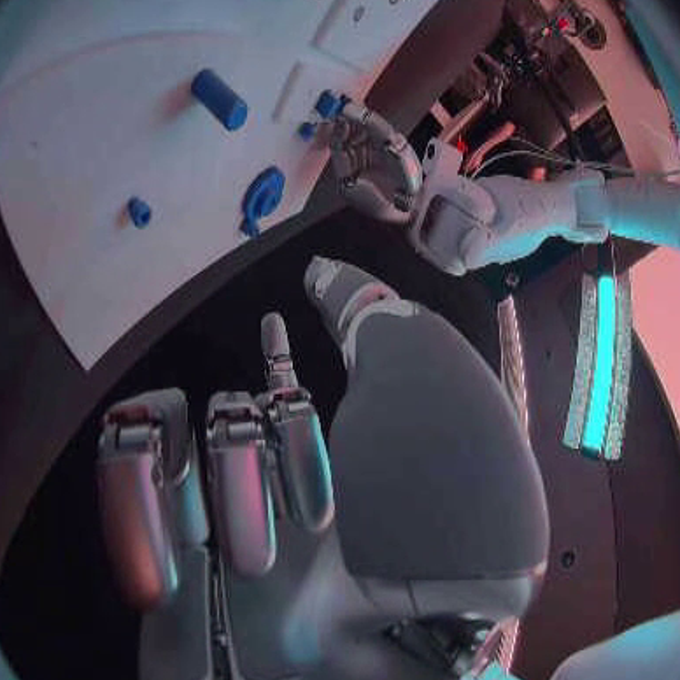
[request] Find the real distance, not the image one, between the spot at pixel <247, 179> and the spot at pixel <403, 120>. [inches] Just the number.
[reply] 17.6
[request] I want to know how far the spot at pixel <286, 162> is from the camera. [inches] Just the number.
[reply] 10.3
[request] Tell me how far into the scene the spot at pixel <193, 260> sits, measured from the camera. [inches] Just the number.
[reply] 9.3
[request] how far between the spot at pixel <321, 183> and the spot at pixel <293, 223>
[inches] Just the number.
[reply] 3.5
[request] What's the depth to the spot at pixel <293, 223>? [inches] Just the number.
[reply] 18.1
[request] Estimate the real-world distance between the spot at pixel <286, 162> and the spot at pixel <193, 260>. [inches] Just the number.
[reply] 5.8
